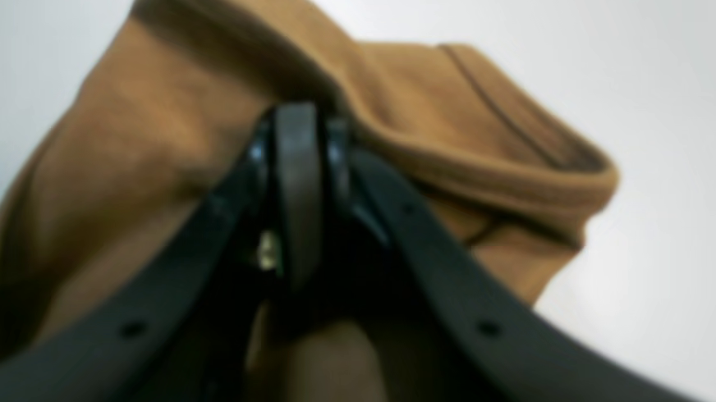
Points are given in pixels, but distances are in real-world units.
Measured point to point, point x=511, y=61 and point x=673, y=31 are 0.056 metres apart.
In camera coordinates, point x=497, y=313 has a depth of 0.063 metres.
The estimated depth of point x=61, y=61 from the camera is 0.160 metres.
The direct distance between point x=667, y=278 and point x=355, y=34 works out to 0.125 metres.
A string stretched from point x=497, y=313 to point x=696, y=258 would measure 0.116 metres.
